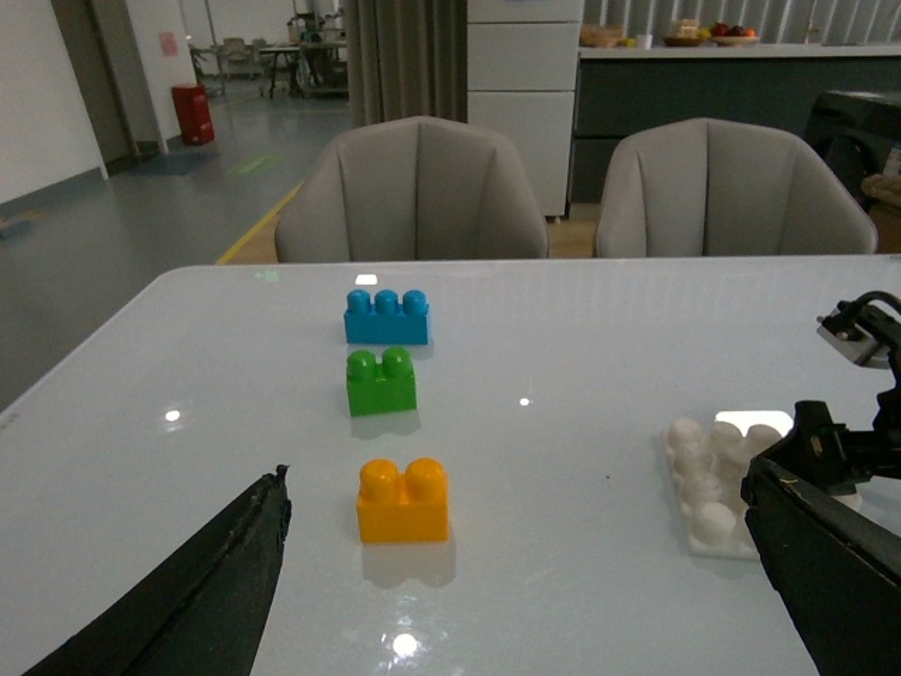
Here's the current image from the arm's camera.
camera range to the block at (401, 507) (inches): 15
